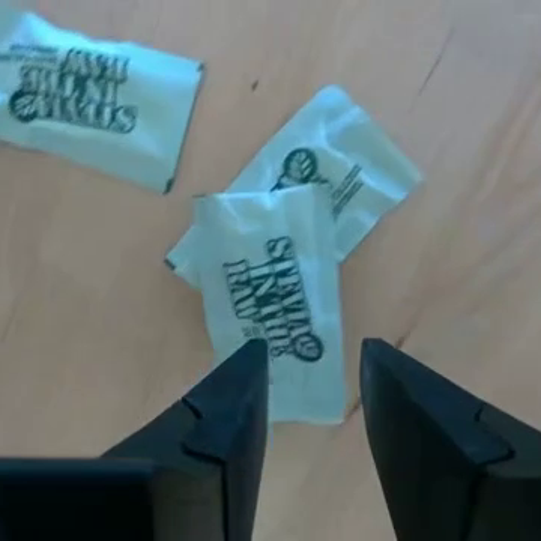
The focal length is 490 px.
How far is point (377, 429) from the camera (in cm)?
9.1
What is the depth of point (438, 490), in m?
0.068
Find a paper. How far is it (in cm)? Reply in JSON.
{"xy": [265, 262], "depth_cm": 11.8}
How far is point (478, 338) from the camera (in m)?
0.126
